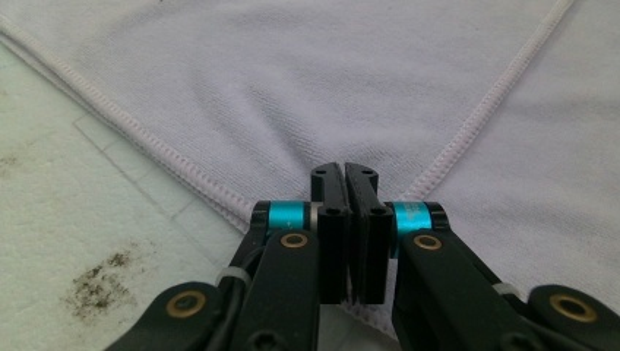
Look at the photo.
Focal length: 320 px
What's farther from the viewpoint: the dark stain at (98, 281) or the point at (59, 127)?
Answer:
point at (59, 127)
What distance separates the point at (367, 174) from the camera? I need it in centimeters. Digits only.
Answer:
9.4
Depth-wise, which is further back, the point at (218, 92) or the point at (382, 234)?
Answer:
point at (218, 92)
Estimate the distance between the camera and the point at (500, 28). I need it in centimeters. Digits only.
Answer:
17.2
